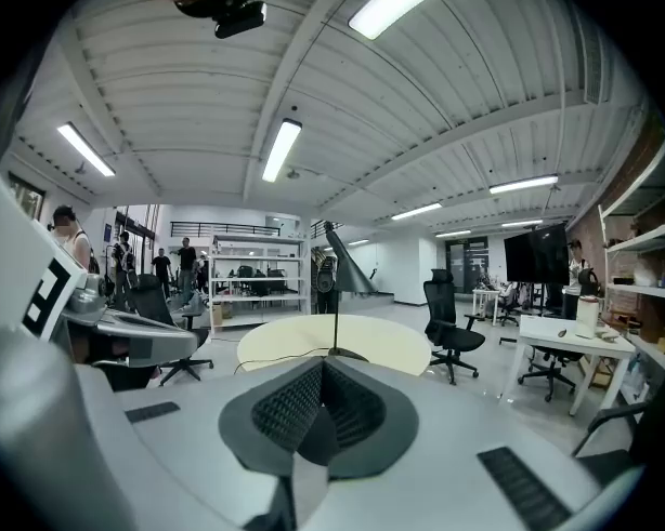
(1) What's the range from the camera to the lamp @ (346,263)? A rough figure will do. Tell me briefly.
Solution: Around 0.6 meters.
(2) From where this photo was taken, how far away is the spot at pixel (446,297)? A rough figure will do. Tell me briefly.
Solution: 1.8 meters, roughly.
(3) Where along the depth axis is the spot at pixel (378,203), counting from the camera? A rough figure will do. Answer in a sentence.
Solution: I'd say 4.2 meters.
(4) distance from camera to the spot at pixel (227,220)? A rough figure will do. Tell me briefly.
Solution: 7.4 meters, roughly.
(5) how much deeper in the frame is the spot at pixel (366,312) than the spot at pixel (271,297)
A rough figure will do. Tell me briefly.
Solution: Approximately 1.6 meters.
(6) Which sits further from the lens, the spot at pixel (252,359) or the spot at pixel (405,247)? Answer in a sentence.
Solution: The spot at pixel (405,247) is farther.
